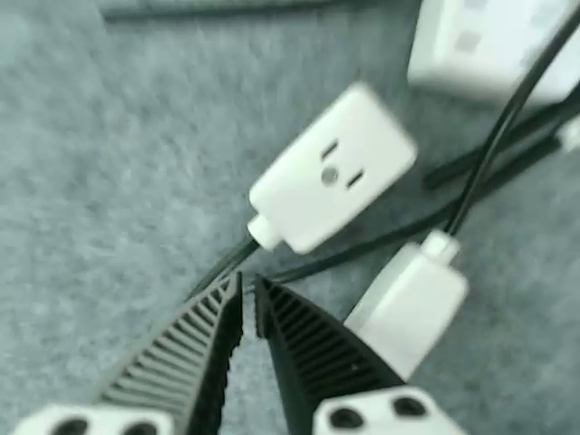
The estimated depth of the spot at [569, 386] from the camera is 170 millimeters.
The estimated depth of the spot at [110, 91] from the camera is 141 millimeters.
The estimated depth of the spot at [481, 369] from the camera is 168 millimeters.
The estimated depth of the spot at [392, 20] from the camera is 136 millimeters.
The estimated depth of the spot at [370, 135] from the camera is 125 millimeters.
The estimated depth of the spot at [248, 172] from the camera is 148 millimeters.
